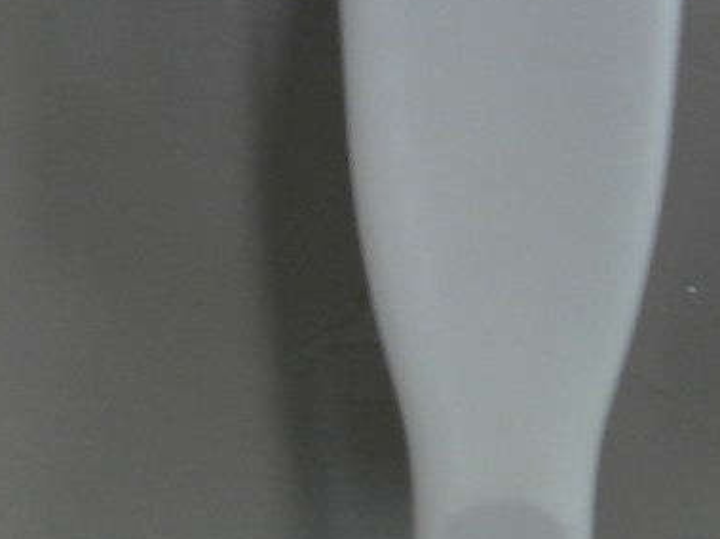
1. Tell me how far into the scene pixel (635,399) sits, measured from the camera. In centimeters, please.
approx. 21.4 centimeters
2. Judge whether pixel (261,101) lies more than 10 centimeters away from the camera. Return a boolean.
true
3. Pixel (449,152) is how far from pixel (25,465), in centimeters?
approx. 14.0 centimeters
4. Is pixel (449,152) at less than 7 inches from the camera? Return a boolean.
true
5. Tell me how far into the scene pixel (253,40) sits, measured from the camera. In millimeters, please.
approx. 201 millimeters
